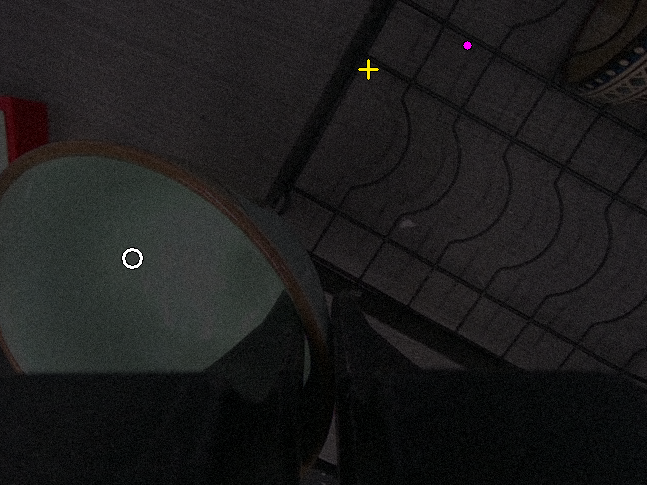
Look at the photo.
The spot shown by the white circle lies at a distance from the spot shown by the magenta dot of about 0.236m.
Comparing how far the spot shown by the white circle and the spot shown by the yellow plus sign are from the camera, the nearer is the spot shown by the white circle.
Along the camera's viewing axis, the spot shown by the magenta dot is 0.273m out.
